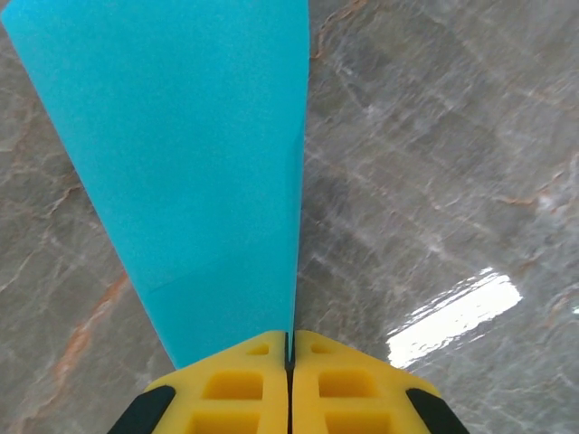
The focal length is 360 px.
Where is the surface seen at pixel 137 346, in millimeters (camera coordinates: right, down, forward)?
(-48, 42, 114)

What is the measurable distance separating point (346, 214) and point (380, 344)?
0.04 meters

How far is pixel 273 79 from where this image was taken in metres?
0.11

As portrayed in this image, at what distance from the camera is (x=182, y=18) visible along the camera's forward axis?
106 mm

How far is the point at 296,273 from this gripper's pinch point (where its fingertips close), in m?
0.03

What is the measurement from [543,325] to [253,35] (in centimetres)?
12.4

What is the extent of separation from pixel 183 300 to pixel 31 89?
8.5 cm

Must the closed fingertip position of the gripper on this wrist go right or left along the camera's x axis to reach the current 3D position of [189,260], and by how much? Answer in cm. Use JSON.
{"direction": "left", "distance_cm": 3.0}

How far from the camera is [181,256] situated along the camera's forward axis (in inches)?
4.19

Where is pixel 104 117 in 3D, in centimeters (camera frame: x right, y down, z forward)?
(-5.5, -3.0, 10.8)

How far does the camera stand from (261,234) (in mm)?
106

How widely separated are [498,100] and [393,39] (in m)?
0.04

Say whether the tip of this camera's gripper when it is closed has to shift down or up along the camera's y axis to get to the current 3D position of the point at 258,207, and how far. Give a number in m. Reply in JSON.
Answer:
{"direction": "up", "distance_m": 0.038}

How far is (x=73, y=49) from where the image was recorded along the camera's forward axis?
0.352 feet

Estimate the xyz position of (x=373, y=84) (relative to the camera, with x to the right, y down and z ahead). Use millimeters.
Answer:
(27, -41, 109)

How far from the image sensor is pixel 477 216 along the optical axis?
10.8cm

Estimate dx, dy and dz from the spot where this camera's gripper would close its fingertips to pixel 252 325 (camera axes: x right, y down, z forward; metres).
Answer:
(-0.011, -0.003, 0.013)

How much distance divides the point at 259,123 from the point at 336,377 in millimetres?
72

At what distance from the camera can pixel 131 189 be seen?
107 mm

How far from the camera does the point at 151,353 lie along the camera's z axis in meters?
0.11

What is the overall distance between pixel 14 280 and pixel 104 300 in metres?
0.03

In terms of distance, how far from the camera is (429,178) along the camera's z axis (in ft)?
0.36
